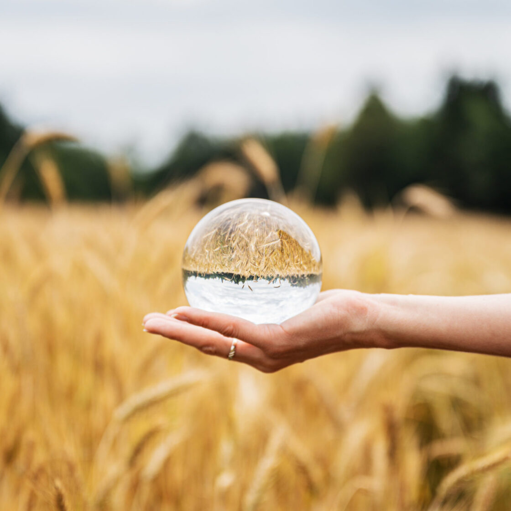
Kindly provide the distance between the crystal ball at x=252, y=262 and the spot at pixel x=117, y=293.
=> Approximately 20.9 centimeters.
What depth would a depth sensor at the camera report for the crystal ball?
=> Close to 50.1 centimeters.
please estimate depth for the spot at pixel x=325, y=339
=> About 51.7 centimeters from the camera.
